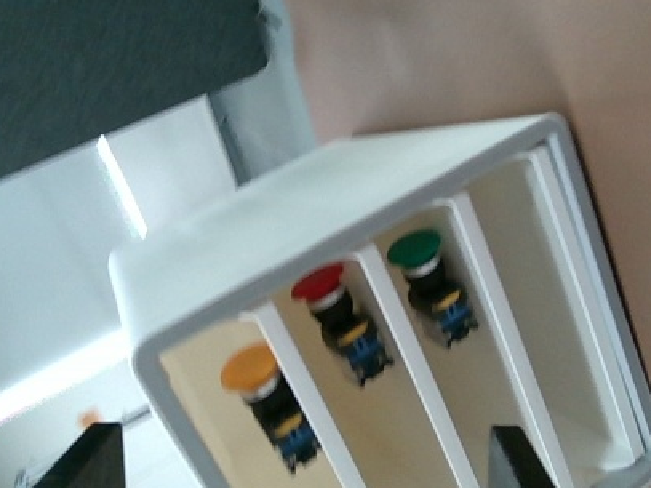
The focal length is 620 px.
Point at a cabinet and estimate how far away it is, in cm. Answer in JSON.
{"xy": [391, 376], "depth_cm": 43.0}
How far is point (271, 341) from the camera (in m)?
0.322
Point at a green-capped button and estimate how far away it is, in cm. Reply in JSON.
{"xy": [434, 276], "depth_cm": 41.5}
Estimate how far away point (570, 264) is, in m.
0.414
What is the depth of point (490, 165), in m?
0.368
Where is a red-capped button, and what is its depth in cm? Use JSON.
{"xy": [339, 312], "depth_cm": 40.4}
